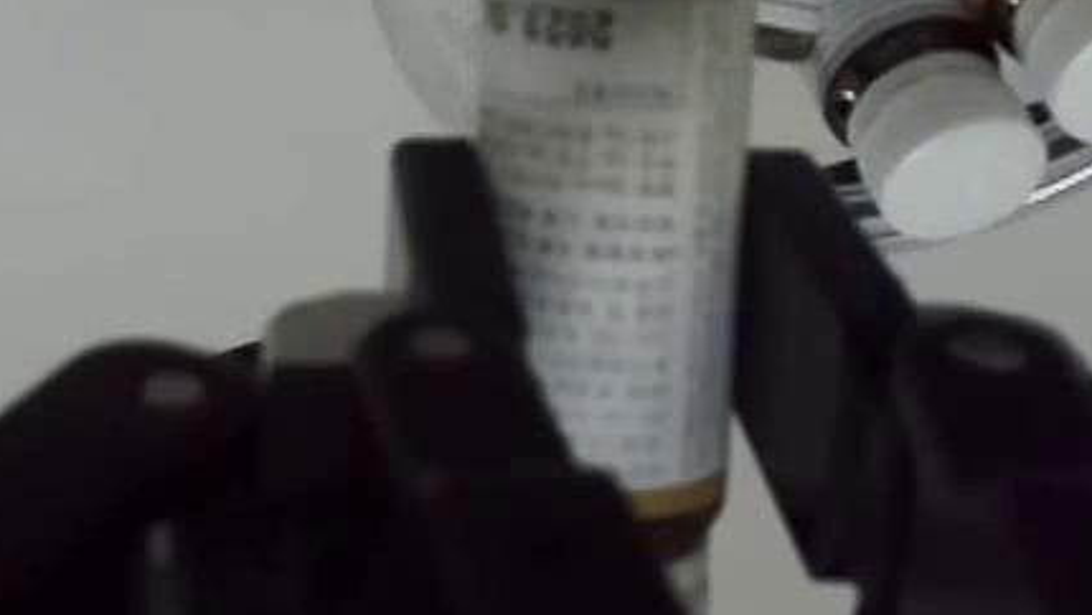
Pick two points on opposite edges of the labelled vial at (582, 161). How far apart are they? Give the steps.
Real size ≈ 2.2 cm
Edge pixels: (482, 156), (746, 170)
Size in pixels = √((746 - 482)² + (170 - 156)²) = 264 px
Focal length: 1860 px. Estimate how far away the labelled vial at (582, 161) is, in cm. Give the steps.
Distance = focal length · real size / size in pixels = 1860 · 2.2 / 264 = 15.5 cm
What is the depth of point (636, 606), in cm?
9.3
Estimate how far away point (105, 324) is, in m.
0.359
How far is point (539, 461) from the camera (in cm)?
11.5
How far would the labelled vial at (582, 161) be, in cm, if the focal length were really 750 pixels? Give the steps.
Distance = focal length · real size / size in pixels = 750 · 2.2 / 264 = 6.3 cm
